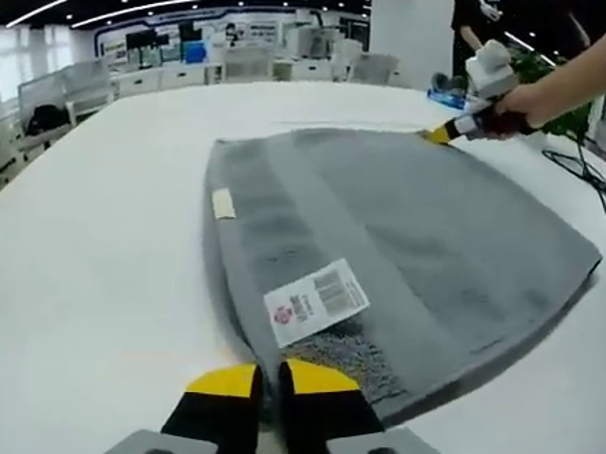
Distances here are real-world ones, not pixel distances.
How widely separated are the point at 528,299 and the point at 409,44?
143.52 inches

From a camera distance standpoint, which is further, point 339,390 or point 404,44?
point 404,44

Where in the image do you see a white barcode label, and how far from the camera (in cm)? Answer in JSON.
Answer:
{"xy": [316, 301], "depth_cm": 14.5}

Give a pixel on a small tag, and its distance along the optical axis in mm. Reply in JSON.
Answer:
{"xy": [223, 204], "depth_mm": 236}

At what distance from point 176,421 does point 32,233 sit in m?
0.27

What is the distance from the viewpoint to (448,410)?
10.6 cm

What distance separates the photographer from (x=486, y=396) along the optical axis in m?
0.11

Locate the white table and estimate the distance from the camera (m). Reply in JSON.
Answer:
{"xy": [58, 296], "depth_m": 0.142}

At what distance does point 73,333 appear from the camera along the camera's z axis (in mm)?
123

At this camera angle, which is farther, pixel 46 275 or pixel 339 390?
pixel 46 275

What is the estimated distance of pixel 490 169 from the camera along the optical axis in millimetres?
345

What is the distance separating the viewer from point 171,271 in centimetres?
17.5

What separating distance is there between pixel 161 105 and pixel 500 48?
73.5cm

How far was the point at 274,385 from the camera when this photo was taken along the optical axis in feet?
0.36

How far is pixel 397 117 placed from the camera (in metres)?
0.58

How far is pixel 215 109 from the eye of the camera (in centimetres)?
56.2

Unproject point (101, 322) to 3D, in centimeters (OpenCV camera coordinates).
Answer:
(-11.6, 5.6, 13.4)

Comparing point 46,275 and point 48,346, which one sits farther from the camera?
point 46,275

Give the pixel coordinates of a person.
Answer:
[479, 13]

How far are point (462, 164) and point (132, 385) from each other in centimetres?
41.1

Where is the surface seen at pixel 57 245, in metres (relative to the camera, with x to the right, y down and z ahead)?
(-0.208, 0.015, 0.183)
